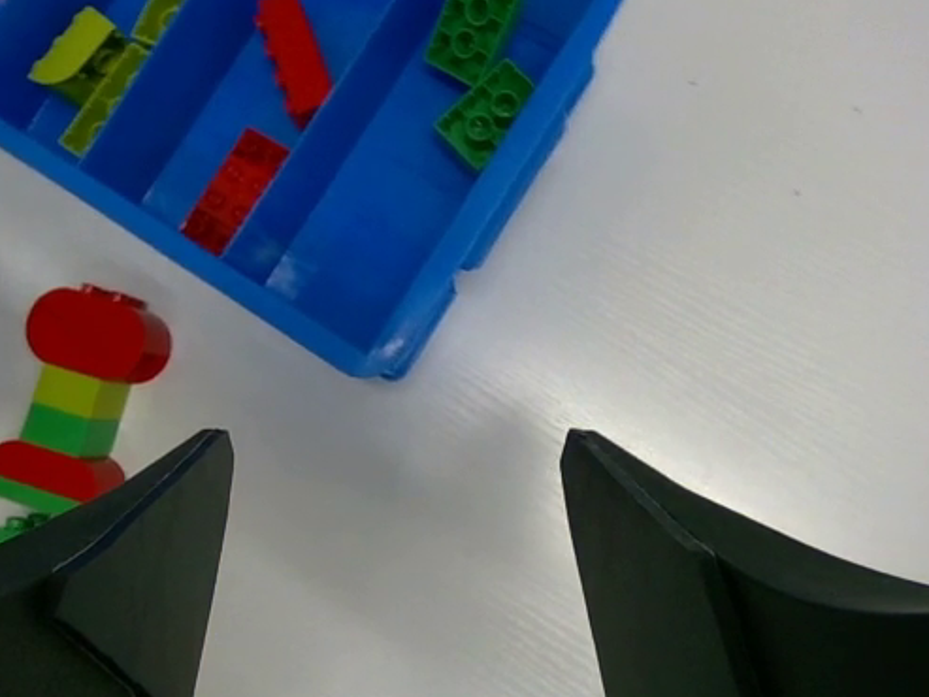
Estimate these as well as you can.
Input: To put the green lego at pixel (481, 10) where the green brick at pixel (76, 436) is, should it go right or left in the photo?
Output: left
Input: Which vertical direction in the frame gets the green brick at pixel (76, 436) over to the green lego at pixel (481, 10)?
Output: up
